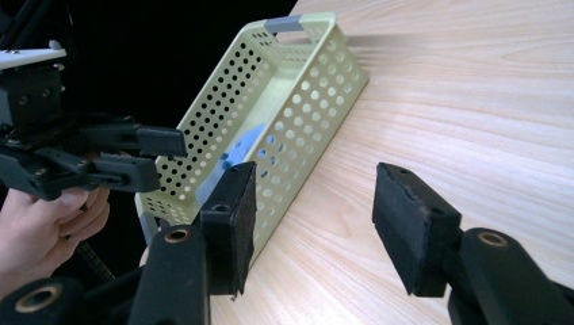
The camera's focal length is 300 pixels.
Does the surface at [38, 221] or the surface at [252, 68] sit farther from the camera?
the surface at [252, 68]

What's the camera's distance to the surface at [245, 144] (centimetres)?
39.7 cm

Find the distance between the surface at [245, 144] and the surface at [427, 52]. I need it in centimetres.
23.7 cm

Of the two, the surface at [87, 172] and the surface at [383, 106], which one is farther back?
the surface at [383, 106]

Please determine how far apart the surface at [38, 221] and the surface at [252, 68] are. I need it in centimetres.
32.4 cm

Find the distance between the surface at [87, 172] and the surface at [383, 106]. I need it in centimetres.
25.7 cm

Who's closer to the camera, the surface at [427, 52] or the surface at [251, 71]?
the surface at [427, 52]

